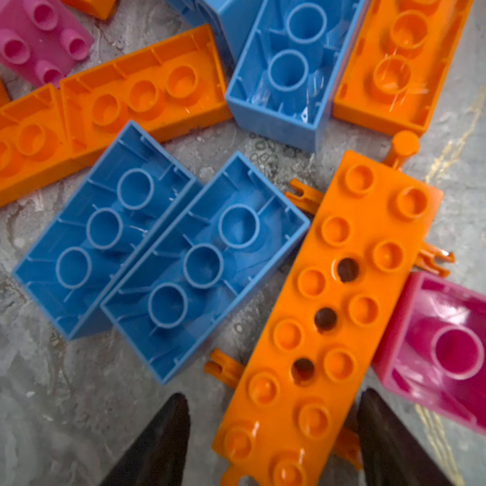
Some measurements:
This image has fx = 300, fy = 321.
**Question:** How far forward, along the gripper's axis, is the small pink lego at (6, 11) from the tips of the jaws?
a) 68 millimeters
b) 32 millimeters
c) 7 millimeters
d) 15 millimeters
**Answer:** a

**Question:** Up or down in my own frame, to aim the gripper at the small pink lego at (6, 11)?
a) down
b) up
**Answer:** b

